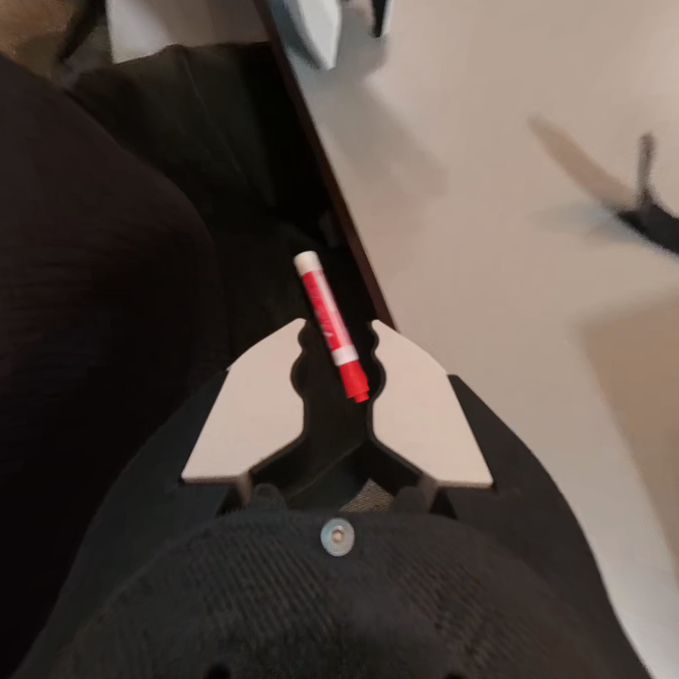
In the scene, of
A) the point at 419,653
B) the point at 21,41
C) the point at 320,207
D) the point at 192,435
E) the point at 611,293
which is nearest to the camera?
the point at 419,653

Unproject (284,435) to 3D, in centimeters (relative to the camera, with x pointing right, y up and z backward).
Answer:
(-1.4, -2.5, -7.3)

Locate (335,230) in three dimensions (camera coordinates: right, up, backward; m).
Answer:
(-0.004, 0.094, -0.246)

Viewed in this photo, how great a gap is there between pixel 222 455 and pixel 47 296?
0.093 meters

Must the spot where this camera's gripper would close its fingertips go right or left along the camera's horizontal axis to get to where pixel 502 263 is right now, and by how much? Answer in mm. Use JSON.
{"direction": "right", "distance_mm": 95}

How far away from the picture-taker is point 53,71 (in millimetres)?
914

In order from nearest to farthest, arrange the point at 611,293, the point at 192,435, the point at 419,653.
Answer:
the point at 419,653 → the point at 192,435 → the point at 611,293

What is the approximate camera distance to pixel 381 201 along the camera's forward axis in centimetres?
16.7

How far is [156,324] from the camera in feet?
0.479

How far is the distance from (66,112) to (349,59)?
0.157 metres

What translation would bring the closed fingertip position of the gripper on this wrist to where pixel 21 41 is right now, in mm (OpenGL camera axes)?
(-1034, 962, -779)

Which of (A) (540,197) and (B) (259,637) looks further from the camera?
(A) (540,197)

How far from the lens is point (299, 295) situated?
22.5 centimetres

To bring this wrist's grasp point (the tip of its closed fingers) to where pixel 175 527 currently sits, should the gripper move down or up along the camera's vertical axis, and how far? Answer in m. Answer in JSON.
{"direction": "down", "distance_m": 0.043}

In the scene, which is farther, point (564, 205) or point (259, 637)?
point (564, 205)

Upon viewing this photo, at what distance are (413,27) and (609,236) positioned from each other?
176 mm

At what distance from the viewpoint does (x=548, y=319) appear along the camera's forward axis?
6.38 inches

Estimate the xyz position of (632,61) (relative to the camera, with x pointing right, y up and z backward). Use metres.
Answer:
(0.187, 0.178, -0.182)

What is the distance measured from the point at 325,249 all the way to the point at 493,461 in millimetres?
214

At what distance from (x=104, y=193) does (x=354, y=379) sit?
0.538ft

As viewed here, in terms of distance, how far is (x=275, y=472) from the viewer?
2.70 inches

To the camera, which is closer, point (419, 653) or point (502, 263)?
point (419, 653)

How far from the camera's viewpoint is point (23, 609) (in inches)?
4.23

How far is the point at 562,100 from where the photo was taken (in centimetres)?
17.8

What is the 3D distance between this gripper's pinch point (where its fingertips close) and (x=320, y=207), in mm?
190

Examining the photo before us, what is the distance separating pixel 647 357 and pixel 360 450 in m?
0.223

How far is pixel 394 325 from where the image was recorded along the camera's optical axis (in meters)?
0.160
